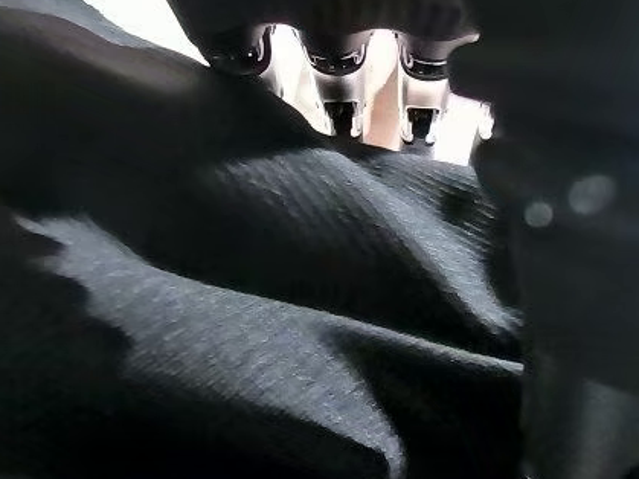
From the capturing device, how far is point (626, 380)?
0.06 metres

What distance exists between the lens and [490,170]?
0.06 meters

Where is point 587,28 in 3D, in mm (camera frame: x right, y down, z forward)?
(27, -21, 47)

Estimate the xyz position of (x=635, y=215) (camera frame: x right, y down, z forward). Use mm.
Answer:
(36, -3, 51)

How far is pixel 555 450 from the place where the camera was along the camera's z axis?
6.7 centimetres

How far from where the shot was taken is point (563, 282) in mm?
60

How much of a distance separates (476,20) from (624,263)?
34mm

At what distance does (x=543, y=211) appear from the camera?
0.190ft

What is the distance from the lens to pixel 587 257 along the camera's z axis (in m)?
0.06

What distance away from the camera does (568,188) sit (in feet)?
0.18

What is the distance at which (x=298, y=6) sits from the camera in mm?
79

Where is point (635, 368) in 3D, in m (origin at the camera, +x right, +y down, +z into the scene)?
(0.043, 0.017, 0.059)

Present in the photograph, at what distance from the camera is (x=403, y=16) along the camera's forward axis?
77 millimetres
